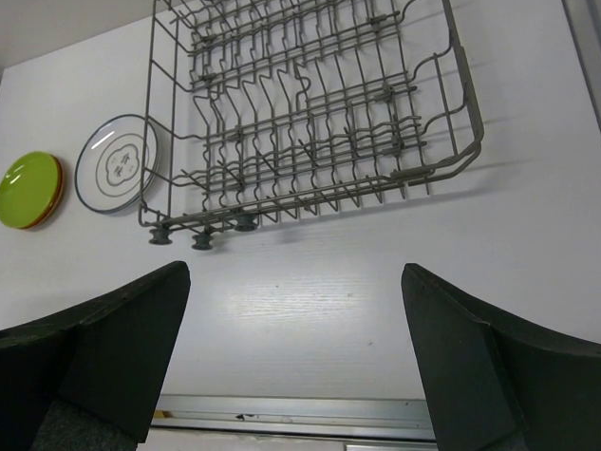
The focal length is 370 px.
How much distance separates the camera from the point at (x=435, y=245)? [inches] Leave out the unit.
17.3

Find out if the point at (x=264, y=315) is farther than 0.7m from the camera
no

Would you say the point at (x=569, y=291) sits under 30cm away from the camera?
no

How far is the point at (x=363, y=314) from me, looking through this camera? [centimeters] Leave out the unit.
45.1

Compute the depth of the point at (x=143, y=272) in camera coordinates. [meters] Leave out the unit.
0.584

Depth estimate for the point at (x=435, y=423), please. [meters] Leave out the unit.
0.111

